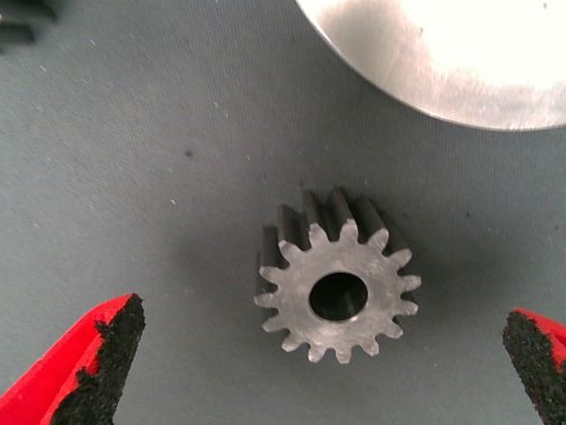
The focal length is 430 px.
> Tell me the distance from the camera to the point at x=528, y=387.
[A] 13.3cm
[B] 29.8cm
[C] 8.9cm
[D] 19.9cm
[C]
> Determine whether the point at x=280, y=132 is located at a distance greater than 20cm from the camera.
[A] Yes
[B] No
[B]
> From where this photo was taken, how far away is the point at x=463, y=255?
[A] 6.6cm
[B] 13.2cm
[B]
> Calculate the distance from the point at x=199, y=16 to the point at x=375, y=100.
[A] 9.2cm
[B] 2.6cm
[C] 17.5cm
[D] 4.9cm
[D]
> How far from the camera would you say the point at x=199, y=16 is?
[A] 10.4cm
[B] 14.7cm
[A]
